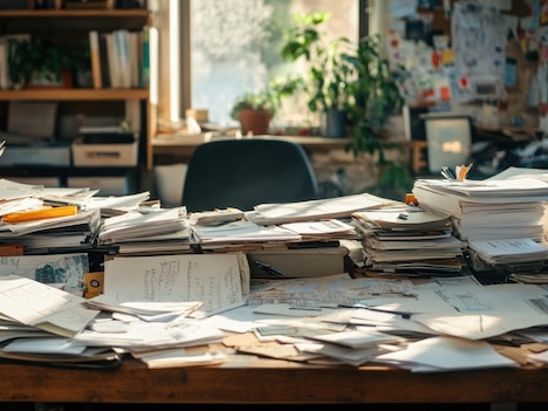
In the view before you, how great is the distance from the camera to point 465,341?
5.43 ft

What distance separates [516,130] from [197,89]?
1749 mm

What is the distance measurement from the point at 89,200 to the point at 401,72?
279 cm

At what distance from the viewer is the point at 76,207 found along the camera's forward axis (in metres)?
2.20

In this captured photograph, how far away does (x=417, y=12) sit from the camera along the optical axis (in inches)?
188

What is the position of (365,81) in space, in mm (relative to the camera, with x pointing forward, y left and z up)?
(4644, -476, 643)

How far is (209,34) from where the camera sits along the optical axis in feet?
16.3

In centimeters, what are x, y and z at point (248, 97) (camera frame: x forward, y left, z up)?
(491, 14, 59)

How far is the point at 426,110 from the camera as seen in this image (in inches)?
189

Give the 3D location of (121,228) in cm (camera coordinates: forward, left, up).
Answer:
(202, 35, -5)

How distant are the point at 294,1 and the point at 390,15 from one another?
1.76 feet

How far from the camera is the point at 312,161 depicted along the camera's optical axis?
4.78 m

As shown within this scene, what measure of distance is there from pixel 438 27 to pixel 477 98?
17.2 inches

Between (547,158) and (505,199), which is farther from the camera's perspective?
(547,158)

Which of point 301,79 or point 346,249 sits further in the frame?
point 301,79

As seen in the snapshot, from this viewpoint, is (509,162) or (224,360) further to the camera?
(509,162)

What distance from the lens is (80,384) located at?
1.58 metres

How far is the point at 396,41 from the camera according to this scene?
189 inches

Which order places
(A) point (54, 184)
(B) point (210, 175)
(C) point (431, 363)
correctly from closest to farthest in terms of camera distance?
(C) point (431, 363) < (B) point (210, 175) < (A) point (54, 184)

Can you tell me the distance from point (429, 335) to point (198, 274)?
0.56 m

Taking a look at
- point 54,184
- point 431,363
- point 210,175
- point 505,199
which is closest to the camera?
point 431,363

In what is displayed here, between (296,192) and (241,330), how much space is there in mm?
1540

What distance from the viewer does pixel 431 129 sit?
4663 mm
